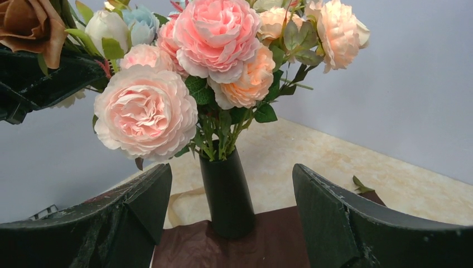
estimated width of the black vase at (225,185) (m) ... 0.084
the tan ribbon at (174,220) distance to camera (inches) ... 23.0
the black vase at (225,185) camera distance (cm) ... 45.1
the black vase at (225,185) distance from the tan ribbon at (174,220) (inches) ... 8.6
